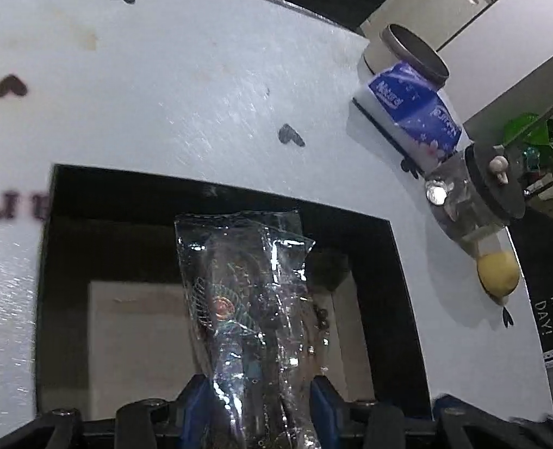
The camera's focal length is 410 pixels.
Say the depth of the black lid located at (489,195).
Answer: 0.370 m
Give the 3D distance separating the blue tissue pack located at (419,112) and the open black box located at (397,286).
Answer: 0.255 m
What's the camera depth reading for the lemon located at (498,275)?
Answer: 0.401 m
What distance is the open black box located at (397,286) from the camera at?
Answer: 0.237 m
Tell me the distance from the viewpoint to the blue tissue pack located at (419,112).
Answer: 0.415 m
